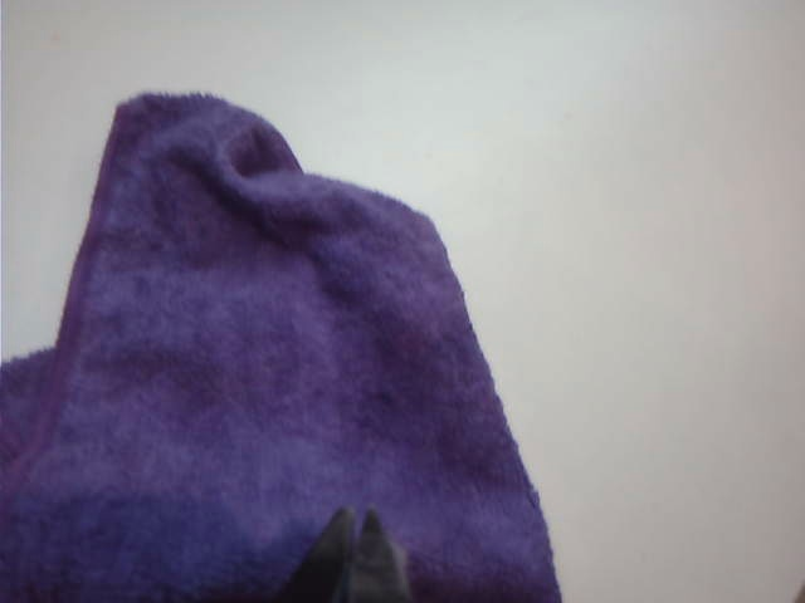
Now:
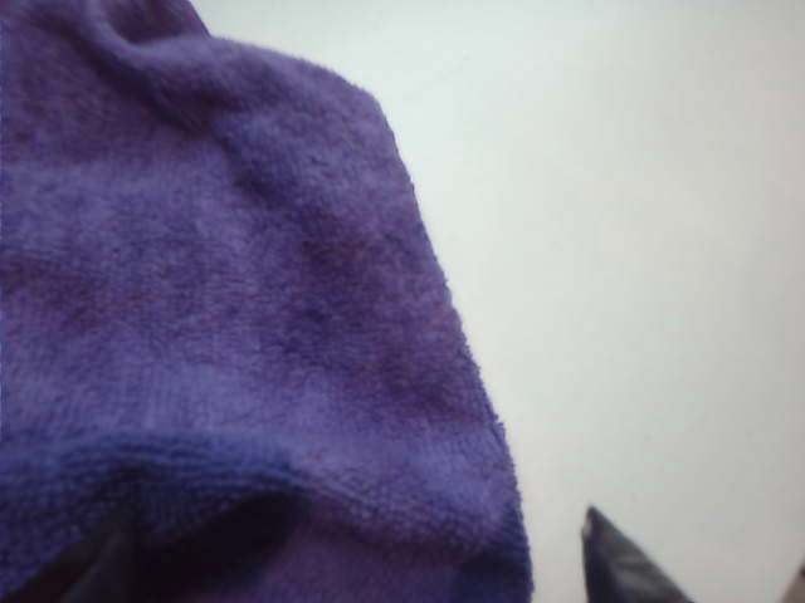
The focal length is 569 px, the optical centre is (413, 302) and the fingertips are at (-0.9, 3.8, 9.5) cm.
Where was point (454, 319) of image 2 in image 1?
[498, 404]
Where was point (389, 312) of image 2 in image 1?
[446, 397]
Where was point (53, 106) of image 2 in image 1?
[181, 224]
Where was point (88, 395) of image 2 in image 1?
[215, 460]
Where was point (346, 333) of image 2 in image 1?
[410, 413]
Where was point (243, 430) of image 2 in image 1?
[333, 494]
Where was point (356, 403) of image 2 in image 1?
[418, 472]
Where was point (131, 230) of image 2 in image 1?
[244, 328]
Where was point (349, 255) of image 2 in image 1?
[414, 350]
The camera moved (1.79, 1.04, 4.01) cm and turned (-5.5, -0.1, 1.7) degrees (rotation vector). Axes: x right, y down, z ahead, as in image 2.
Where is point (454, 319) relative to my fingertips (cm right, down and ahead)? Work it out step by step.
In image 1: (498, 404)
Lens distortion: small
Corrected for the turn = (498, 404) rotated by (5.5, 0.1, -1.7) degrees = (500, 346)
Parallax in x = 500 − 454 = 46 px
Pixels from centre = 500 − 413 = 87 px
Depth = (focal length × move right − pixels from centre × move ahead) / parallax = (569 × 1.79 − 87 × 4.01) / 46 = (1018.51 − 348.87) / 46 = 669.64 / 46 = 14.6 cm
Right of the camera = (x − centre x) × depth / focal length = (454 − 413) × 14.6 / 569 = 1.1 cm
Down from the camera = (y − centre y) × depth / focal length = (319 − 302) × 14.6 / 569 = 0.4 cm
From the fingertips = (right, down, depth) − fingertips = (1.1, 0.4, 14.6) − (-0.9, 3.8, 9.5) = (2.0, -3.4, 5.1) cm
Between the fingers? no
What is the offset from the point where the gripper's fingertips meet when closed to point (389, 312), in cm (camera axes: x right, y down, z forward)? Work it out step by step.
In image 1: (446, 397)
Lens distortion: small
Corrected for the turn = (446, 397) rotated by (5.5, 0.1, -1.7) degrees = (449, 341)
Parallax in x = 449 − 389 = 60 px
Pixels from centre = 449 − 413 = 36 px
Depth = (focal length × move right − pixels from centre × move ahead) / parallax = (569 × 1.79 − 36 × 4.01) / 60 = (1018.51 − 144.36) / 60 = 874.15 / 60 = 14.6 cm
Right of the camera = (x − centre x) × depth / focal length = (389 − 413) × 14.6 / 569 = -0.6 cm
Down from the camera = (y − centre y) × depth / focal length = (312 − 302) × 14.6 / 569 = 0.3 cm
From the fingertips = (right, down, depth) − fingertips = (-0.6, 0.3, 14.6) − (-0.9, 3.8, 9.5) = (0.3, -3.5, 5.1) cm
Between the fingers? no
